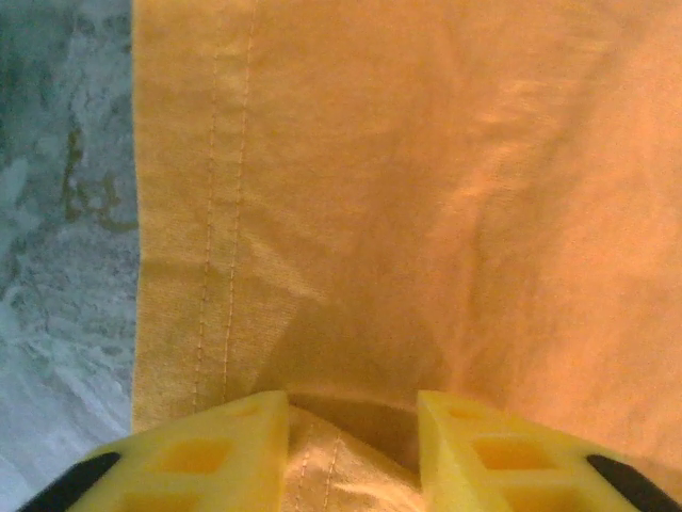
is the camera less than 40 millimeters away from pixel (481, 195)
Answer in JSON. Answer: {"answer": false}
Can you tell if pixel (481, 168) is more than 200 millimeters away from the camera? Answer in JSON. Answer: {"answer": false}
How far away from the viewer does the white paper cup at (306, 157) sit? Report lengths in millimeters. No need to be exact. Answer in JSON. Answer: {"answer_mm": null}
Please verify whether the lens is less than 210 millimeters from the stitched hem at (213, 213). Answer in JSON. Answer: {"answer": true}
